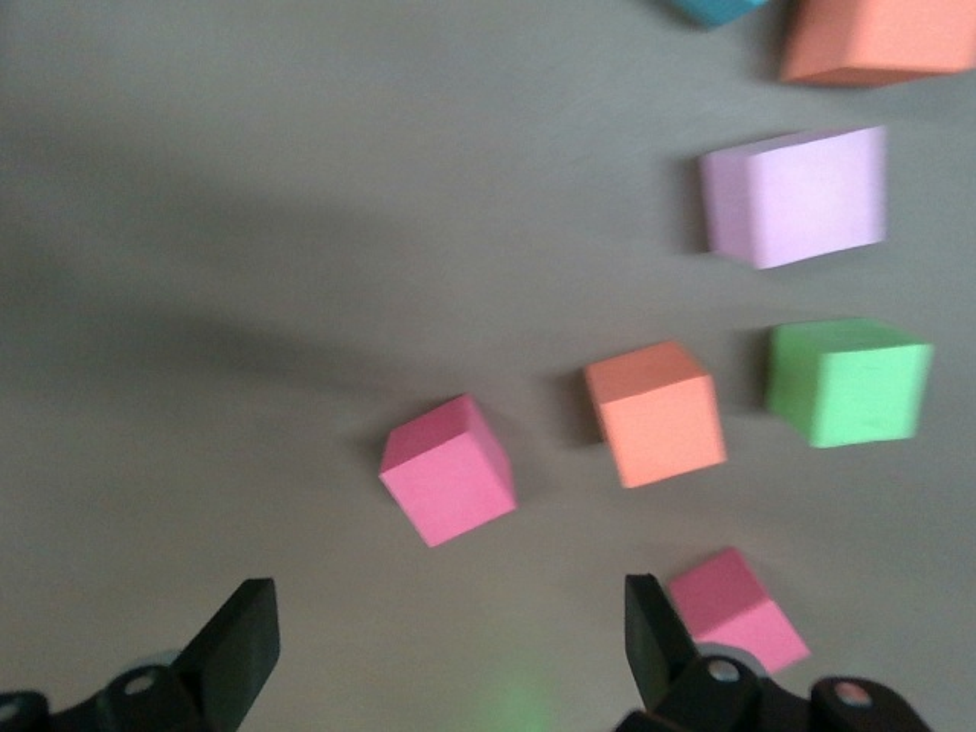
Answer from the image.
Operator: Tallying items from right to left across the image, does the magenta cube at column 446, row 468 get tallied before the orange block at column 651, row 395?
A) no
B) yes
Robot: A
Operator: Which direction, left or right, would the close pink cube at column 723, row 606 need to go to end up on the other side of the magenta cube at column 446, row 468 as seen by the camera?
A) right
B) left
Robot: B
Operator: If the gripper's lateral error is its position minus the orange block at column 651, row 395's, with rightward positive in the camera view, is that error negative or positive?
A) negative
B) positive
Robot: A
